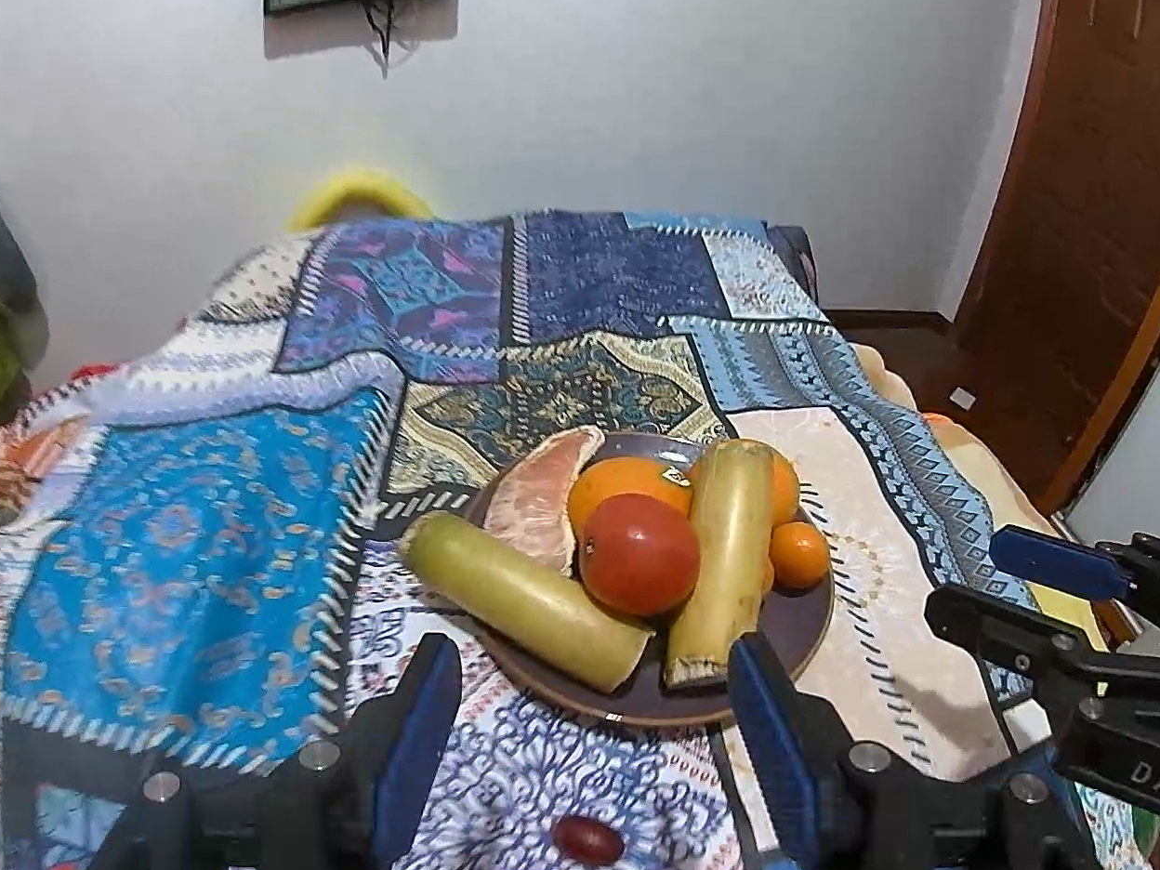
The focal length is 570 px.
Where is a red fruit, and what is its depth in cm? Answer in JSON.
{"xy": [639, 547], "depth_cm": 21.5}
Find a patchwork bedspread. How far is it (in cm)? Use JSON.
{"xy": [185, 573], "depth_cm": 24.0}
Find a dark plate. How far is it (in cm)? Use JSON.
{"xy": [794, 619], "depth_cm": 27.0}
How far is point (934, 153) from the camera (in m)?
1.426
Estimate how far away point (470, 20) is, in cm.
87.1
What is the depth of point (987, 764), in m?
0.225
